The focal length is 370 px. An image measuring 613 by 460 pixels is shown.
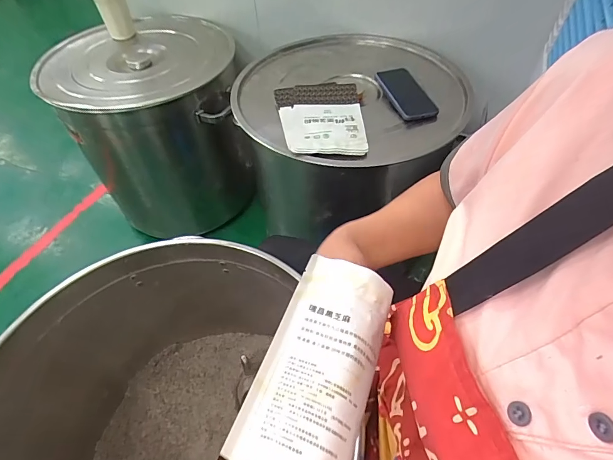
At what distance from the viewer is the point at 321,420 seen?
9.18 inches

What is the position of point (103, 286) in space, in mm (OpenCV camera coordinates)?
(-340, 94, 615)

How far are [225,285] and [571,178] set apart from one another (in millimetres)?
620

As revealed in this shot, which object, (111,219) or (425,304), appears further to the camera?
(111,219)

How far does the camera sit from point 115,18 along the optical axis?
97.1cm

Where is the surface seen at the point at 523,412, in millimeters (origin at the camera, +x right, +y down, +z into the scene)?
(115, 97, 196)

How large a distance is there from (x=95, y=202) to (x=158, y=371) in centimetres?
75.1

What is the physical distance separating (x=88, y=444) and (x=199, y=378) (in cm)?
22.4

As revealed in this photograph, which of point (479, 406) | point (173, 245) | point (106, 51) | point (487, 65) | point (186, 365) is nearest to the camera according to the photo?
point (479, 406)

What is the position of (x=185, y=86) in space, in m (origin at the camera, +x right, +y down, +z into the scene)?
(-0.309, -0.366, 0.937)

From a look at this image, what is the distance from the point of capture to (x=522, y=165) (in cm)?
23.5

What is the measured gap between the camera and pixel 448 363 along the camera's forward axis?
0.754ft

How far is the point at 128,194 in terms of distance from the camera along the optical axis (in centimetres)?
104.3

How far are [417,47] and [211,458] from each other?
1.018 metres

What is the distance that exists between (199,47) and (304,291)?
39.78 inches

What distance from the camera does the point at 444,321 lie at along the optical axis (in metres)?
0.243

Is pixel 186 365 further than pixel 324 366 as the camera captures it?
Yes

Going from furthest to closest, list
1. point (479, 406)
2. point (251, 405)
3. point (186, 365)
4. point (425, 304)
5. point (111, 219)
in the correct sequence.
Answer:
point (111, 219) > point (186, 365) > point (425, 304) > point (251, 405) > point (479, 406)

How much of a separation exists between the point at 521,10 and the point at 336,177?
808 millimetres

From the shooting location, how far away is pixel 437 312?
25.1 centimetres

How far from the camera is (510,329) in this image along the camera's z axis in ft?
0.699

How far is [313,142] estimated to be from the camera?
68.5cm

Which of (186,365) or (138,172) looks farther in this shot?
(138,172)
